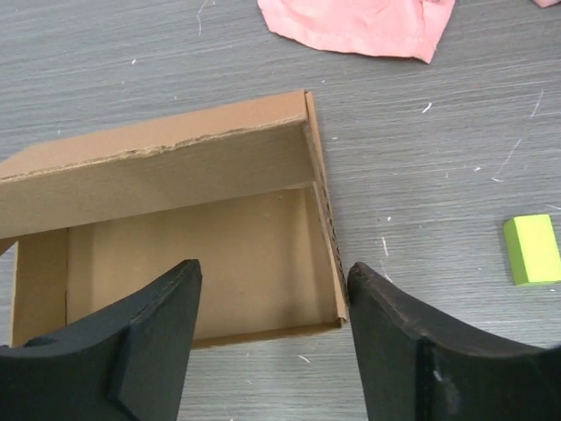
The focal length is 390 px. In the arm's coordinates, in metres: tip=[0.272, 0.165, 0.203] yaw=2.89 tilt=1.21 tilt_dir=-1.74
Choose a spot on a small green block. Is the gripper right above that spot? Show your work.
Small green block: at (528, 231)
Where the gripper would land: (321, 316)
Error right in the image ~ 0.160 m
Error up in the image ~ 0.057 m
Image right, in the arm's axes = (cos(yaw), sin(yaw)) = (cos(2.89), sin(2.89)) = (-0.969, 0.249)
Image up, in the arm's axes = (-sin(yaw), cos(yaw)) = (-0.249, -0.969)
Move = error right * image right + error up * image up = 0.160 * (-0.969, 0.249) + 0.057 * (-0.249, -0.969) = (-0.169, -0.015) m
Goal = tip + move = (0.272, 0.165) + (-0.169, -0.015) = (0.103, 0.150) m
Distance to move = sqrt((-0.169)**2 + (-0.015)**2) = 0.170 m
Lined up (within 0.02 m)? 0.170 >= 0.02, so no
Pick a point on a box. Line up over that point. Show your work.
Box: at (115, 202)
Where the gripper would land: (321, 316)
Error right in the image ~ -0.058 m
Error up in the image ~ 0.026 m
Image right, in the arm's axes = (cos(yaw), sin(yaw)) = (cos(2.89), sin(2.89)) = (-0.969, 0.249)
Image up, in the arm's axes = (-sin(yaw), cos(yaw)) = (-0.249, -0.969)
Move = error right * image right + error up * image up = -0.058 * (-0.969, 0.249) + 0.026 * (-0.249, -0.969) = (0.050, -0.040) m
Goal = tip + move = (0.272, 0.165) + (0.050, -0.040) = (0.322, 0.125) m
Distance to move = sqrt(0.050**2 + (-0.040)**2) = 0.064 m
Lined up before the move (within 0.02 m)? 0.064 >= 0.02, so no
